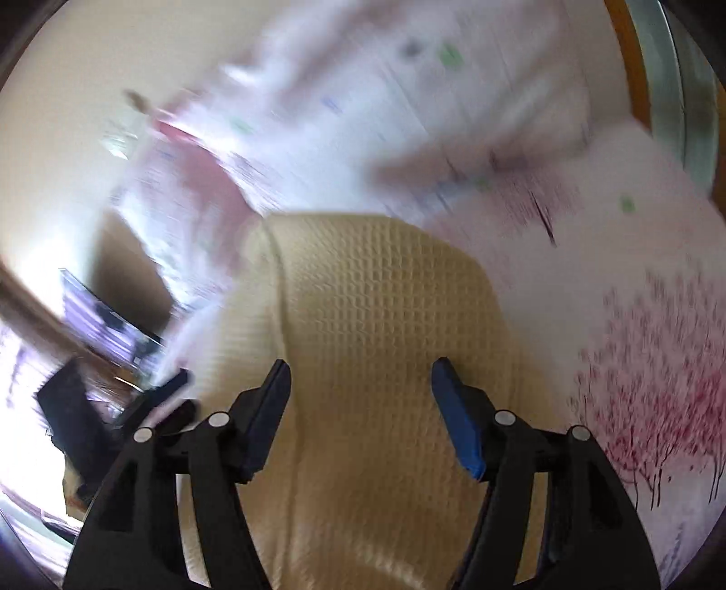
Range to the point at [422, 311]?
A) 0.06m B) 0.12m
B
Of the two, the point at [493, 147] and the point at [244, 444], which is closest to the camera?
A) the point at [493, 147] B) the point at [244, 444]
B
i need the depth for the point at [254, 161]
A) 0.16m B) 0.09m C) 0.27m D) 0.48m
C
